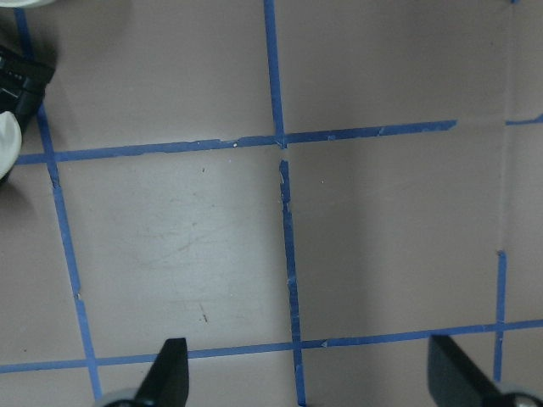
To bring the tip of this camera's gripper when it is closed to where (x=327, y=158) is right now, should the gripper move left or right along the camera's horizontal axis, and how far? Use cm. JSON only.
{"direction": "right", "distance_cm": 4.5}

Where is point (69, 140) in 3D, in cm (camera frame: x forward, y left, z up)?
(40.4, 20.9, 6.7)

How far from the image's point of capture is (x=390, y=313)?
0.459 metres

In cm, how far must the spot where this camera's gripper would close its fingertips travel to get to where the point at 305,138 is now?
28.3

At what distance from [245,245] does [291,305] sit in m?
0.089

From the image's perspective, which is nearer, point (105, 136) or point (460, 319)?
point (105, 136)

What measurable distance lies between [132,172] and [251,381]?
280 mm

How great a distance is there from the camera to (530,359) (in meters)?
0.477

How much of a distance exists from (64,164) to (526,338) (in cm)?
56.4

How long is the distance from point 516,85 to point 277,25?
0.831ft

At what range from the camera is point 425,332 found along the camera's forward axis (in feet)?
1.527

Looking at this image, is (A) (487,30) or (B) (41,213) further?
(B) (41,213)

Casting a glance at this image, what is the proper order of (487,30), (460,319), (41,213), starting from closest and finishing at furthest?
(487,30) < (41,213) < (460,319)

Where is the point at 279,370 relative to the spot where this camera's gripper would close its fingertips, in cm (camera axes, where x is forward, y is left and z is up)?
(31.0, 0.5, -14.0)

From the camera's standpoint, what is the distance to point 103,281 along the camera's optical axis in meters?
0.439

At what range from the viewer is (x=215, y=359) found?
0.464 metres

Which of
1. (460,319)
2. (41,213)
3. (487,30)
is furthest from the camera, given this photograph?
(460,319)

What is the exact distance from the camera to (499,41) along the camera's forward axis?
395 mm

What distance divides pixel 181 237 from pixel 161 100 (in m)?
0.146

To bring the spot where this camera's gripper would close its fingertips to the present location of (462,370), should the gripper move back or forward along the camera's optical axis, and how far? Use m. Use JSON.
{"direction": "back", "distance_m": 0.042}

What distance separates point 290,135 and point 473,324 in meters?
0.310

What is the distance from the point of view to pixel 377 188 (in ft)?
1.397

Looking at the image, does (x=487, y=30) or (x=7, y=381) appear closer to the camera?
(x=487, y=30)

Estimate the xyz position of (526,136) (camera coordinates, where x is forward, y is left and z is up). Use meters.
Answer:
(0.416, -0.268, 0.073)

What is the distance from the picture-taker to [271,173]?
0.419m

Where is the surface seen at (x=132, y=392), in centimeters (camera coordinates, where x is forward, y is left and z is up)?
(47.1, 16.9, -22.5)

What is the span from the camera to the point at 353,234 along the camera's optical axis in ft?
1.431
